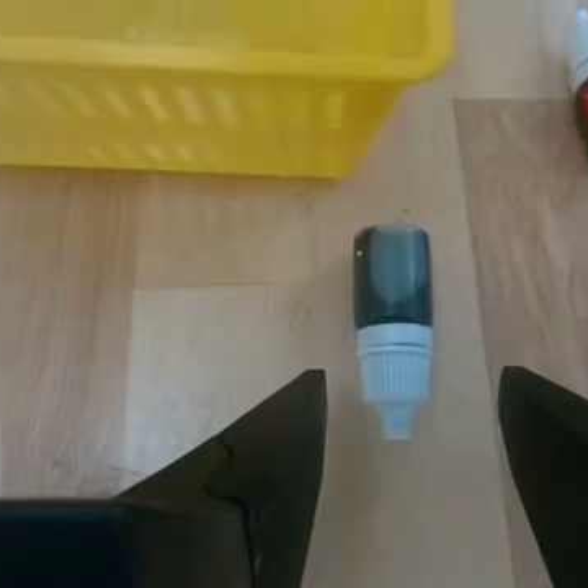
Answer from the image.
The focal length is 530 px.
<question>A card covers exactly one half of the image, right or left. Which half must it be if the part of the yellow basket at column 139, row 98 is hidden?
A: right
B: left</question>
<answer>B</answer>
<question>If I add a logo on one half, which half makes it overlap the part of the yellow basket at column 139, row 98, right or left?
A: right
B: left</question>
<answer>B</answer>
